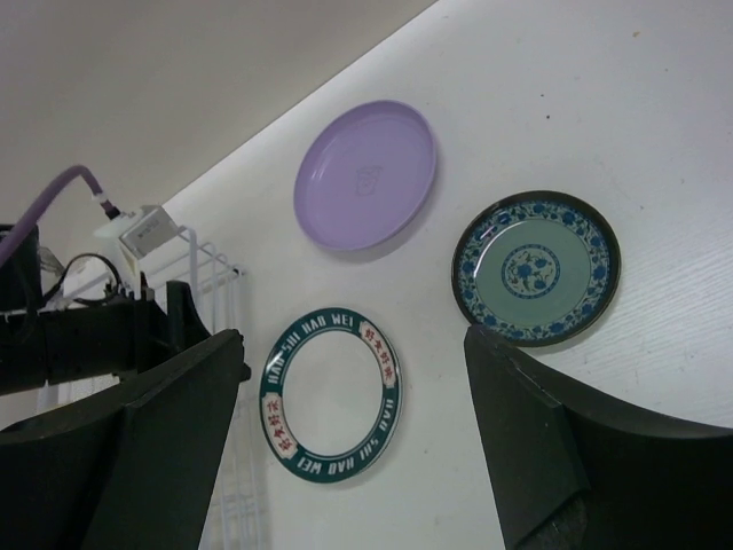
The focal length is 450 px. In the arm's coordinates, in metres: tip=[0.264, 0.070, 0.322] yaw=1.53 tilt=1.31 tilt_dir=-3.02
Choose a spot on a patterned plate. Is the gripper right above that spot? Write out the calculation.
Patterned plate: pixel (538, 260)
Going straight down, the gripper lands at: (546, 411)
Gap right in the picture ≈ 0.016 m
Gap up in the picture ≈ 0.135 m
Picture right, in the arm's axes = (cos(yaw), sin(yaw)) = (cos(1.53), sin(1.53)) = (0.041, 0.999)
Picture up, in the arm's axes = (-sin(yaw), cos(yaw)) = (-0.999, 0.041)
Move = gap right × picture right + gap up × picture up = 0.016 × (0.041, 0.999) + 0.135 × (-0.999, 0.041) = (-0.134, 0.022) m
Target = tip + move = (0.264, 0.070) + (-0.134, 0.022) = (0.130, 0.092) m
Length of the move = √((-0.134)² + 0.022²) = 0.136 m
Lined up (within 0.02 m)? 0.136 ≥ 0.02, so no
